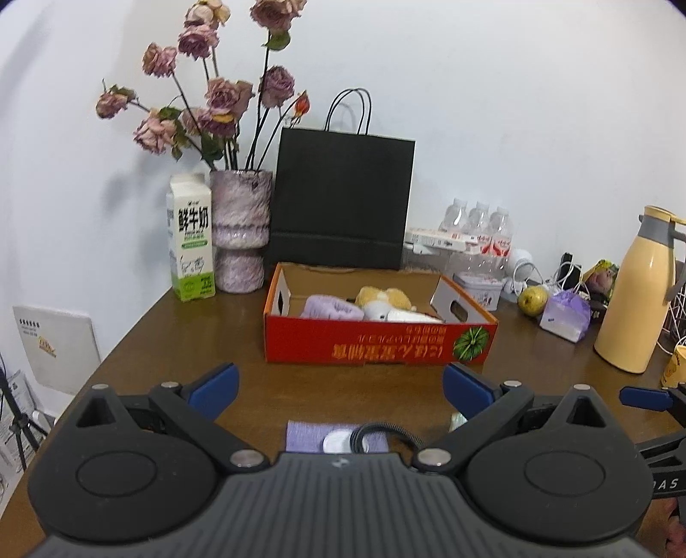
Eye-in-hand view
For my depth test, please say which of pixel (190, 140) and pixel (326, 94) is the farther object.
=> That's pixel (326, 94).
For my depth test, please say which of pixel (203, 392) and pixel (394, 164) is the farther object.
=> That's pixel (394, 164).
For my depth test, please say which of pixel (357, 407) and pixel (218, 132) is the farther object.
=> That's pixel (218, 132).
Now find how far pixel (326, 94) is from pixel (210, 213).
=> Around 353 mm, point to point.
How far is pixel (190, 140) located from pixel (218, 132)?
=> Roughly 74 mm.
How far away does pixel (210, 213) sit from the point where this was shot?
=> 534 mm or so.
